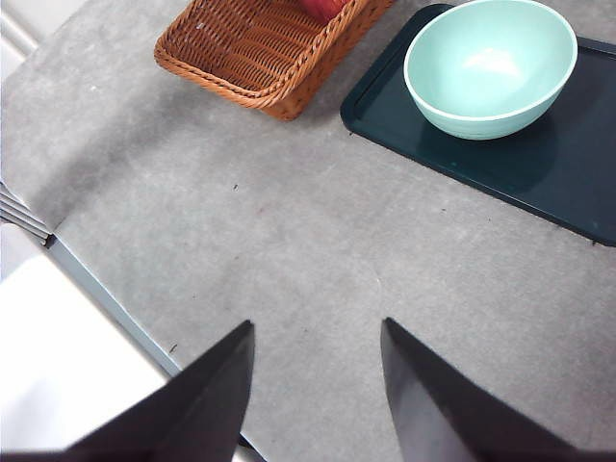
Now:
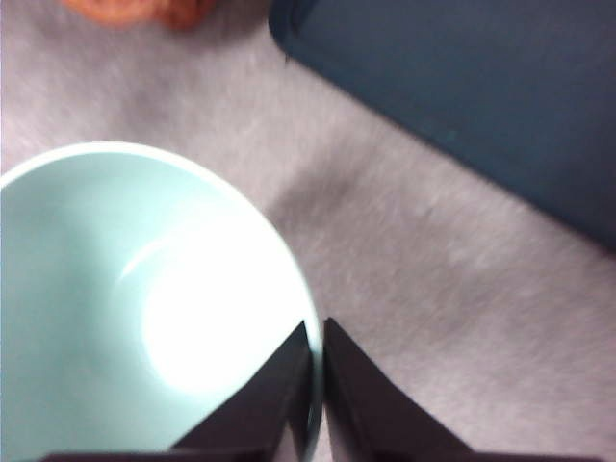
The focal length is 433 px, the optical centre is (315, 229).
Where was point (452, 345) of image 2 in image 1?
[460, 287]
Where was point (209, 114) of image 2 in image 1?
[301, 164]
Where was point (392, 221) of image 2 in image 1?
[418, 217]
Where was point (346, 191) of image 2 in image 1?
[388, 201]
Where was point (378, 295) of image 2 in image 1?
[410, 260]
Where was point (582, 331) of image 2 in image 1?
[546, 273]
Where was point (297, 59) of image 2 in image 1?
[356, 132]
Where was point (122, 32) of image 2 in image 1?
[250, 124]
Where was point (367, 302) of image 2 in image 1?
[402, 265]
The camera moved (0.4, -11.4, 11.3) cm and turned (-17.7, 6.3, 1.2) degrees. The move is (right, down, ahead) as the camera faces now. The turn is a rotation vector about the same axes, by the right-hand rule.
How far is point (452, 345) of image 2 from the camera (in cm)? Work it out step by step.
In image 1: (460, 287)
Lens distortion: small
Corrected for the turn = (460, 287) rotated by (17.7, -6.3, -1.2) degrees = (409, 150)
Disparity in y = 150 - 345 = -195 px
Pixels from centre = 150 - 229 = -79 px
Depth = (focal length · move down - pixels from centre · move ahead) / disparity = (433 · (-11.4) - (-79) · 11.3) / (-195) = (-4936.2 - (-892.7)) / (-195) = -4043.5 / (-195) = 20.7 cm
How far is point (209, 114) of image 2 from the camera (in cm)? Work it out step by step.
In image 1: (301, 164)
Lens distortion: small
Corrected for the turn = (301, 164) rotated by (17.7, -6.3, -1.2) degrees = (246, 15)
Disparity in y = 15 - 114 = -99 px
Pixels from centre = 15 - 229 = -214 px
Depth = (focal length · move down - pixels from centre · move ahead) / disparity = (433 · (-11.4) - (-214) · 11.3) / (-99) = (-4936.2 - (-2418.2)) / (-99) = -2518 / (-99) = 25.4 cm
